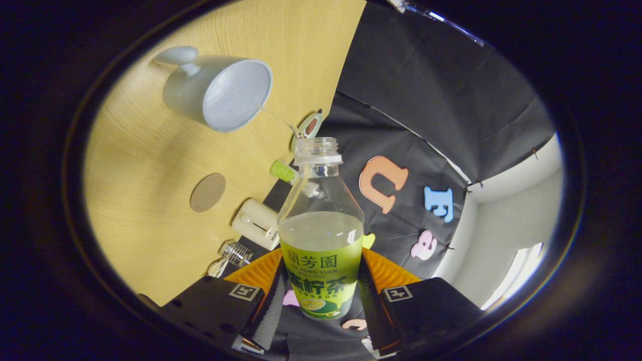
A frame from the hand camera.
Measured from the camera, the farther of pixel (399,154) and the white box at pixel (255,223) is pixel (399,154).
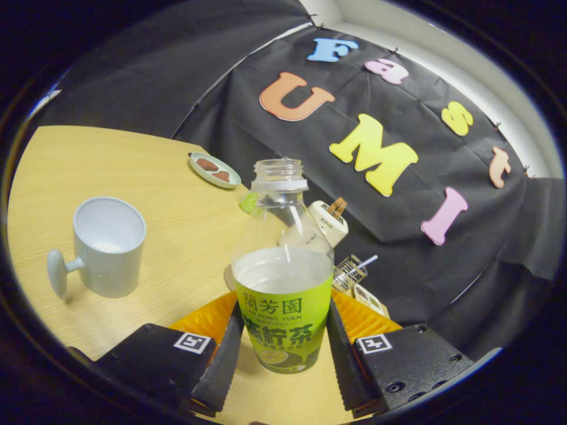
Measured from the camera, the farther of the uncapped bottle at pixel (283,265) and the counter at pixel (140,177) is the counter.
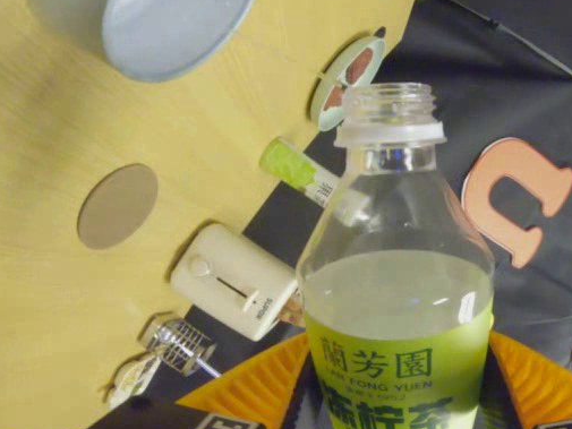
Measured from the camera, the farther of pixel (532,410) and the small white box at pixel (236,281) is the small white box at pixel (236,281).
